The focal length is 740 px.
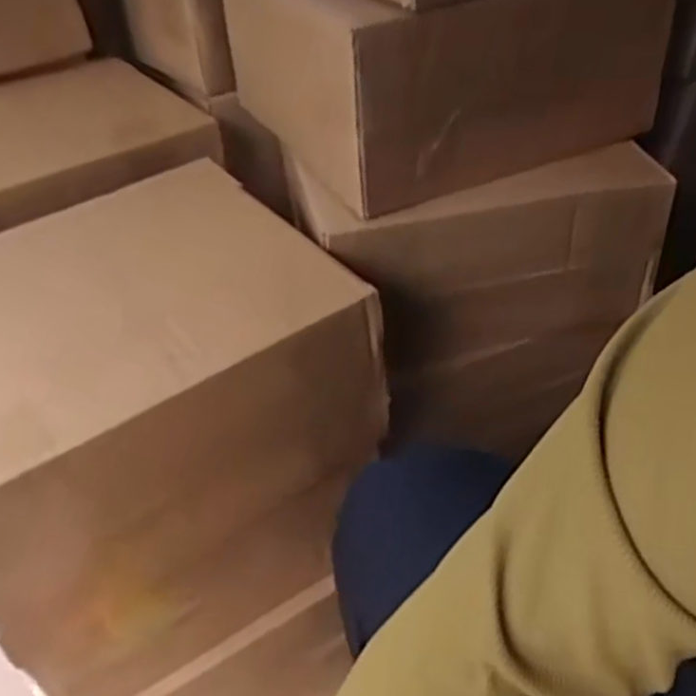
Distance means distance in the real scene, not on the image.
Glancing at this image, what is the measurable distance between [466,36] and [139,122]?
13.84 inches

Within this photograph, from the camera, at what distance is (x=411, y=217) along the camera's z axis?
503 millimetres

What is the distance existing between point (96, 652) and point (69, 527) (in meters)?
0.133

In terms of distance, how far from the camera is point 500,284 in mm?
555

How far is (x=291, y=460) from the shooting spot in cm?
49.7

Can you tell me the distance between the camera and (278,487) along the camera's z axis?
0.506 meters

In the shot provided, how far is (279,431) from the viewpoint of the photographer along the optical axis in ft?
1.551

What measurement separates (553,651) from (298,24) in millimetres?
402

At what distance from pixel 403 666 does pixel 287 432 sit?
17.7 centimetres

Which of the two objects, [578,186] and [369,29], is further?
[578,186]

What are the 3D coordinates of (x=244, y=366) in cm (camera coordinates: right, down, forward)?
(-5.7, 1.0, 41.6)

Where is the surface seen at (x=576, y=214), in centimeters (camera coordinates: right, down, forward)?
(17.0, -9.9, 53.5)

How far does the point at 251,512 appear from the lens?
1.670 feet

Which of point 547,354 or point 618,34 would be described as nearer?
point 618,34

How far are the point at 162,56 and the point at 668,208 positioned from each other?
499mm

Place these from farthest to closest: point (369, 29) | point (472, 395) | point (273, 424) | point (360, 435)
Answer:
1. point (472, 395)
2. point (360, 435)
3. point (273, 424)
4. point (369, 29)

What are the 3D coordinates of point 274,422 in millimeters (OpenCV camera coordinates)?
(-44, 44, 464)

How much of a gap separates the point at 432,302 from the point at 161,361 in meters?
0.213

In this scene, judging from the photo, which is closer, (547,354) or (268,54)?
(268,54)

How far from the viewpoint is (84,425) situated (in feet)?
1.281

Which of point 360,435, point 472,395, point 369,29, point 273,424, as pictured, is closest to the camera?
point 369,29

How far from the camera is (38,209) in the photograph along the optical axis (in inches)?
21.98

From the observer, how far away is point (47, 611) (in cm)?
42.7
